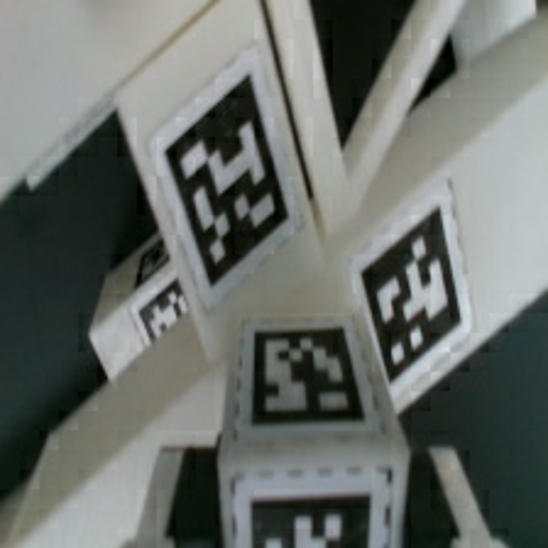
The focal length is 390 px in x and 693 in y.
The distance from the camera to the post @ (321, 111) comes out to 90 millimetres.
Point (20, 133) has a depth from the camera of 79 millimetres.
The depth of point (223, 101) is 83 millimetres.
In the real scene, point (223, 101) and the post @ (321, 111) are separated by 23 millimetres, point to point.
